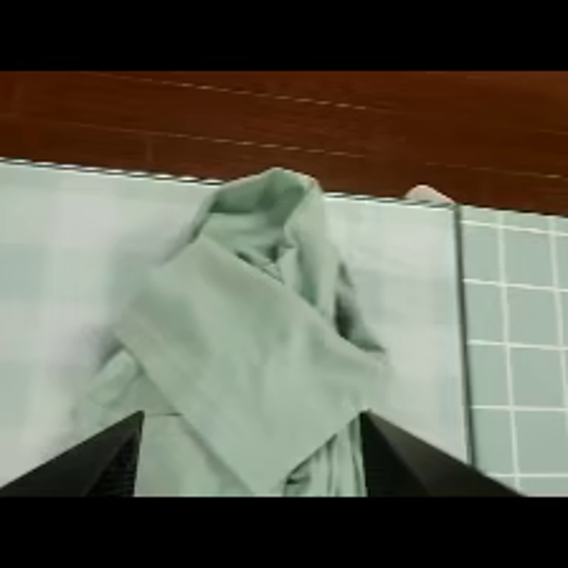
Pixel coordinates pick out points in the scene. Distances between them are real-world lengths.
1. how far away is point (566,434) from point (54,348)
distance from point (54,348) to point (566,434) is roughly 15 in
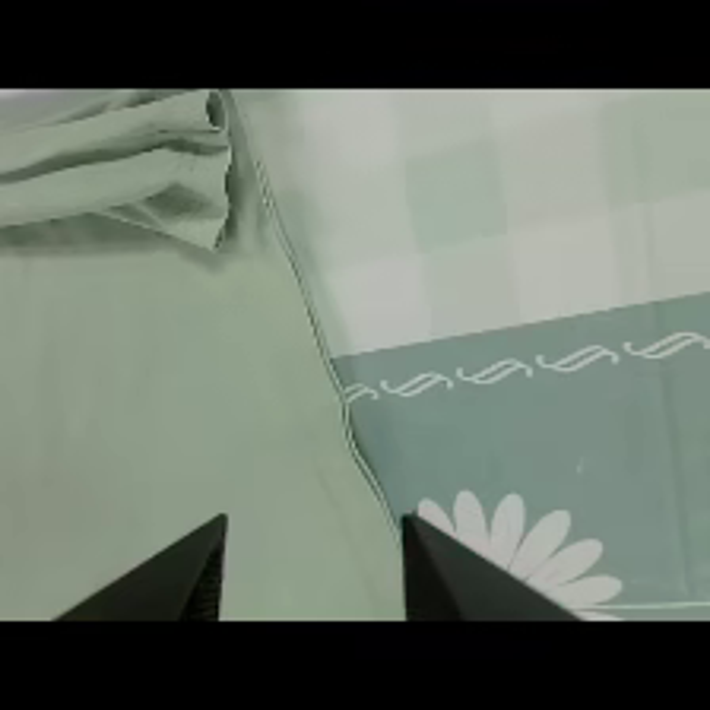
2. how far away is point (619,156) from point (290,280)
distance from point (290,280) to point (619,156) is roughly 6 in
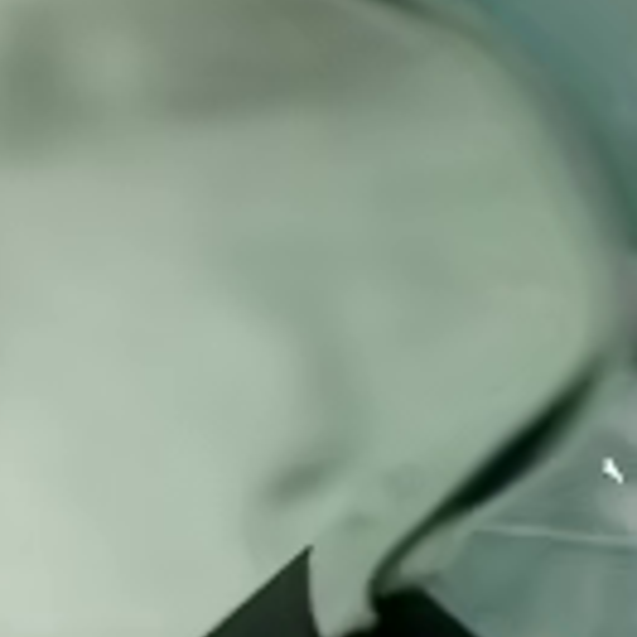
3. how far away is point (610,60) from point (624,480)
distance from point (624,480) to point (610,60) is roughly 3 in
